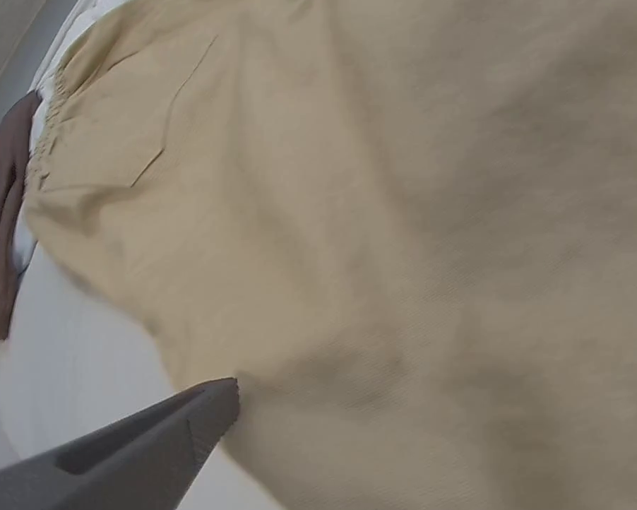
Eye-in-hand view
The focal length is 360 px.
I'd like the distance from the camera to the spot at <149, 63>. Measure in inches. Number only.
9.7
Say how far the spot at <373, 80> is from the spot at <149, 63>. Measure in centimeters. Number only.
20.3
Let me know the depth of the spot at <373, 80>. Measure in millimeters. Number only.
129
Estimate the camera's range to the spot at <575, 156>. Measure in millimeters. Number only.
82
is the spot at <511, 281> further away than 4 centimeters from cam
Yes.
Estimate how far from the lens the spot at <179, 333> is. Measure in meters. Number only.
0.149
